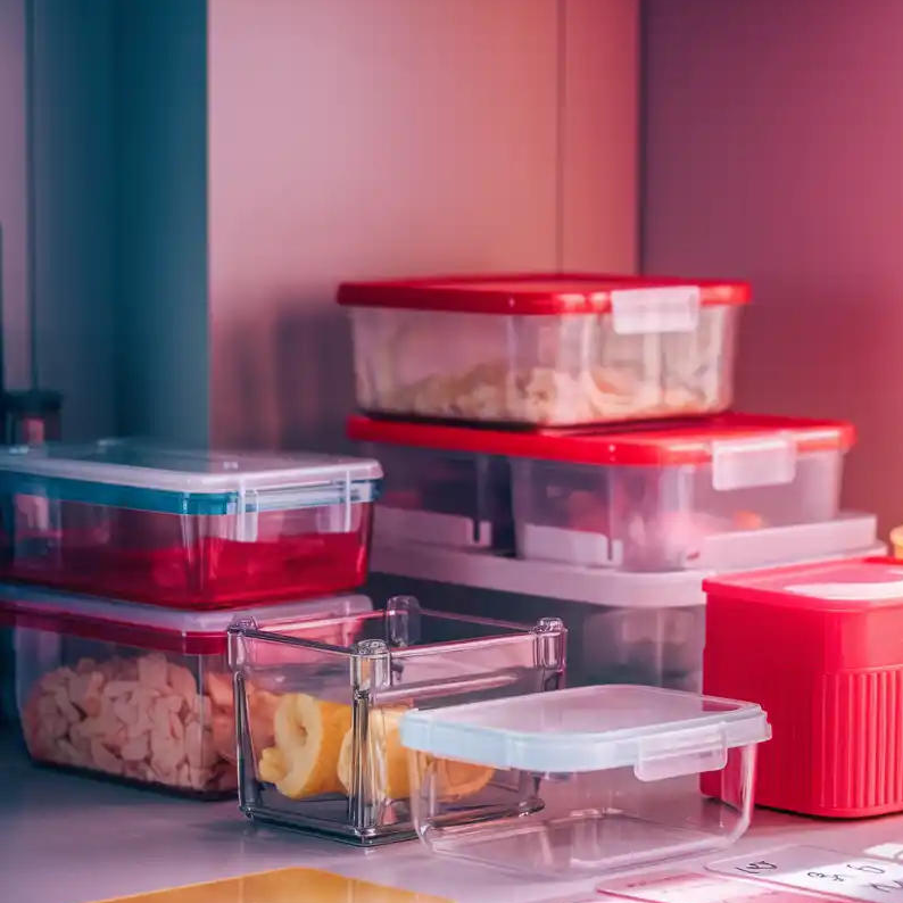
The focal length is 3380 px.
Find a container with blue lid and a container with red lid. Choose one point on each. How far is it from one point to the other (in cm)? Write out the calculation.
Container with blue lid: pixel (586, 775), depth ≈ 159.4 cm
Container with red lid: pixel (543, 348), depth ≈ 165.4 cm
Offset in the image plane ≈ 20.6 cm
Depth offset = 165.4 - 159.4 = 6.0 cm
Total distance = √(offset in the image plane² + depth offset²) = √(20.6² + 6.0²) = 21.5 cm
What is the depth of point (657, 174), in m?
1.923
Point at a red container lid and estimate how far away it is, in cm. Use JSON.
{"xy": [618, 441], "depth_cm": 162.4}
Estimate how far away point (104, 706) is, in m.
1.585
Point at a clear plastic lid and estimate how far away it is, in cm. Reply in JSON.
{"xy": [589, 729], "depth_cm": 145.7}
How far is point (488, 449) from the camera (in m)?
1.667
